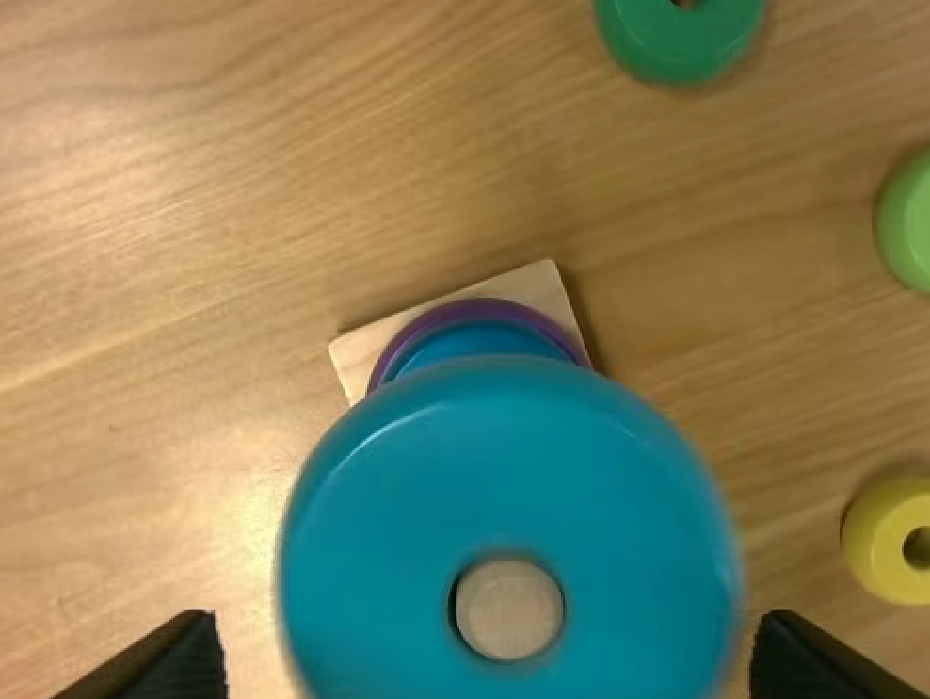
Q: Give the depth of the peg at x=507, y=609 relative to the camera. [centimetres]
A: 9.9 cm
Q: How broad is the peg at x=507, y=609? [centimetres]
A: 1.4 cm
